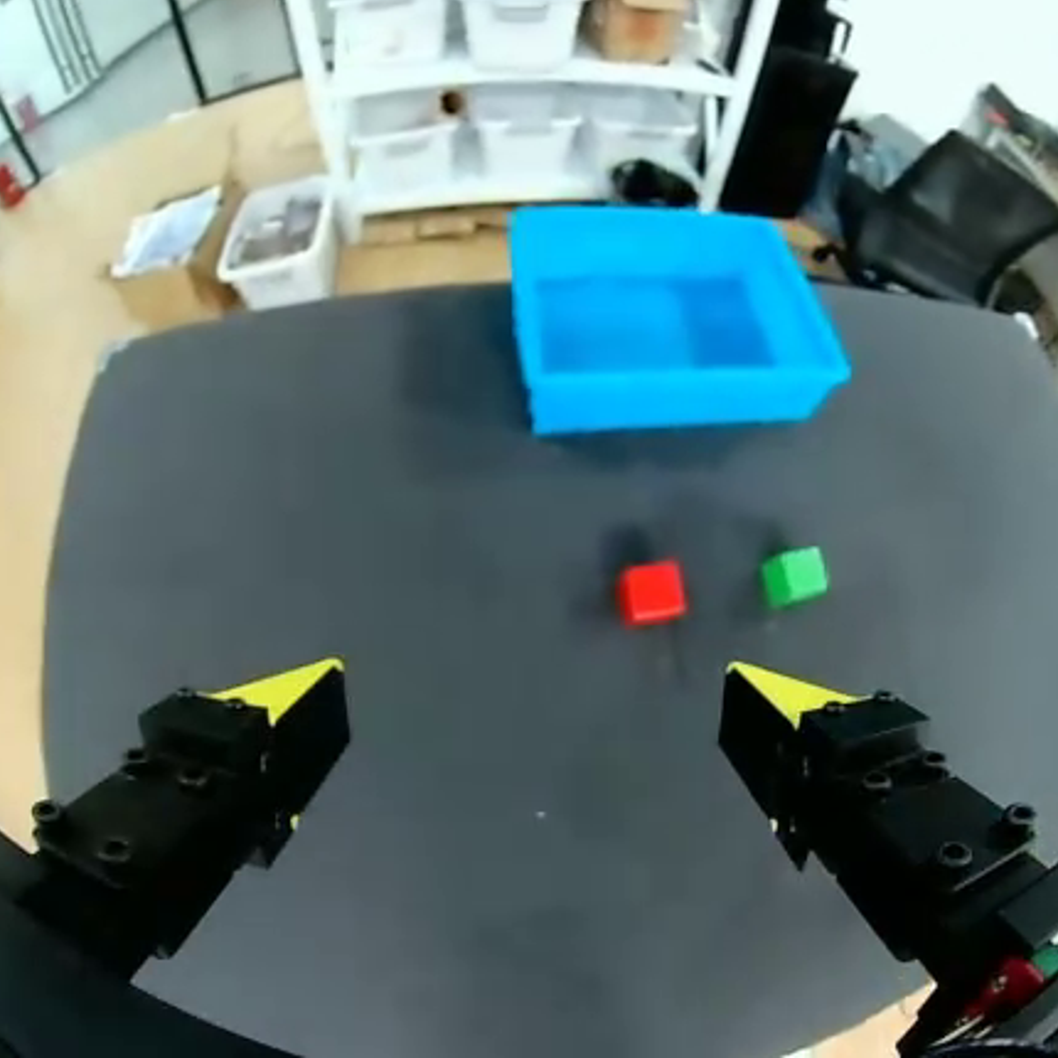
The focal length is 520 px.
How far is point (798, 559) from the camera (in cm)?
30.0
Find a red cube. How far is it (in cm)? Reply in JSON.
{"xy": [653, 594], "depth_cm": 28.8}
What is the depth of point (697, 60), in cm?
105.3
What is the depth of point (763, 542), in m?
0.33
